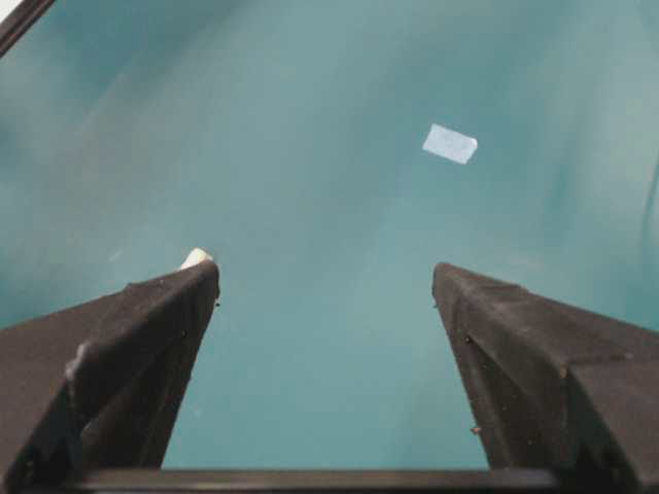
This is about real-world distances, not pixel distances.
Could you work out the distance between pixel (223, 347) and pixel (518, 256)?
roughly 6.3 inches
Of pixel (559, 160) and pixel (328, 284), which has the smaller depth?
pixel (328, 284)
Could you estimate how far pixel (518, 256) is from the camera?
roughly 13.8 inches
